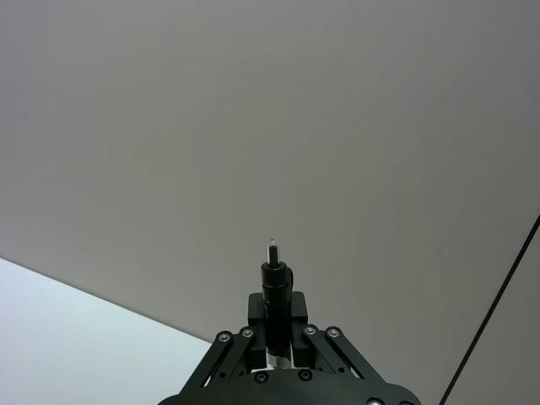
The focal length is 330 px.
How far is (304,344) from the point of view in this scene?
0.131 meters

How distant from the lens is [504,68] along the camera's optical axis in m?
0.260

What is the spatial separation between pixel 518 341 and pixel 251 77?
1.175 feet

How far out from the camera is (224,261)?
0.386m

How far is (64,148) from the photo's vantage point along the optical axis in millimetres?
406

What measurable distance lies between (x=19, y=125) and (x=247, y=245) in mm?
328

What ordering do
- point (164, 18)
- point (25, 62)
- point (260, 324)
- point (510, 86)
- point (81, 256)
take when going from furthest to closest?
point (81, 256) > point (25, 62) > point (164, 18) > point (510, 86) > point (260, 324)

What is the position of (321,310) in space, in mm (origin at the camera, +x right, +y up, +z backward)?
(59, -118, -366)

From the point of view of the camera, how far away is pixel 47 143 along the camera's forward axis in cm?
41.1

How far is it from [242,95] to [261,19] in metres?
0.070

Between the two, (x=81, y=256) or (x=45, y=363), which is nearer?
(x=45, y=363)

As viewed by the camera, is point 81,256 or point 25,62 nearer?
point 25,62

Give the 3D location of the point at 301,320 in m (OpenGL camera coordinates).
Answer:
(0.014, -0.050, -0.142)

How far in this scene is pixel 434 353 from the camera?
0.342 meters

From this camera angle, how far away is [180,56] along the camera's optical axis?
0.334 meters

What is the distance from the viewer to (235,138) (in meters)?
0.341

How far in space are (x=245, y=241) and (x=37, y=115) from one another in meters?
0.300

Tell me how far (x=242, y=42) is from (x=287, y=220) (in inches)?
7.08

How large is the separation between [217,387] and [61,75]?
41.0 cm

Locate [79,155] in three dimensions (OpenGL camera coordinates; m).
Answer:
(-0.230, 0.058, -0.403)

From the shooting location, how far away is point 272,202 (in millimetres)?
349

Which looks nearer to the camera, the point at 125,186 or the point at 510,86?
the point at 510,86

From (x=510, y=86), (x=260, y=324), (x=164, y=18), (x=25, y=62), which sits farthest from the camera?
(x=25, y=62)
